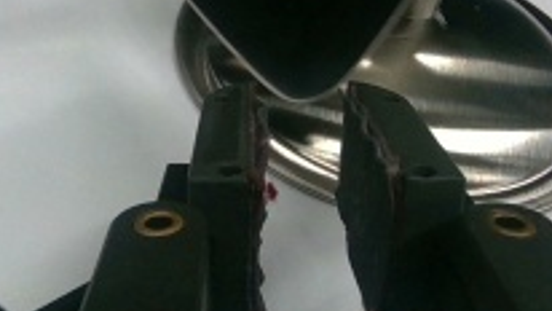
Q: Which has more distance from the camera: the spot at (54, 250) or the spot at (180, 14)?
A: Given the spot at (180, 14) and the spot at (54, 250), the farther one from the lens is the spot at (180, 14).
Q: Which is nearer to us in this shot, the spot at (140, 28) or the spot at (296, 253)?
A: Out of the spot at (140, 28) and the spot at (296, 253), closest to the camera is the spot at (296, 253).
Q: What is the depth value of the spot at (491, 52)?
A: The photo places the spot at (491, 52) at a depth of 20.1 centimeters.
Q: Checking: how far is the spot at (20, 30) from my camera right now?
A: The photo places the spot at (20, 30) at a depth of 18.9 centimeters.
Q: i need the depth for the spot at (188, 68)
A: From the viewpoint of this photo, the spot at (188, 68) is 18.5 centimeters away.
